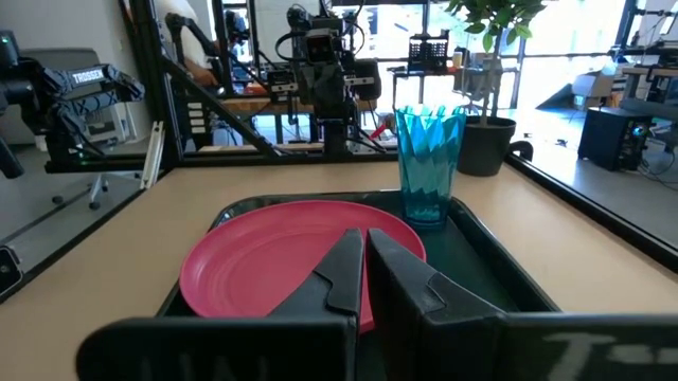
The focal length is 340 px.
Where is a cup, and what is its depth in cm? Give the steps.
Pixel: (429, 126)
Opposite edges: (430, 107), (430, 227)
Size in the image = 227 - 107 = 120 px
True size ≈ 16.3 cm
Distance from the camera = focal length × true size / size in the image = 340 × 16.3 / 120 = 46.2 cm
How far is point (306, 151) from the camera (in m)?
0.859
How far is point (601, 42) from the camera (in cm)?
478.4
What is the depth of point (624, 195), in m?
2.986
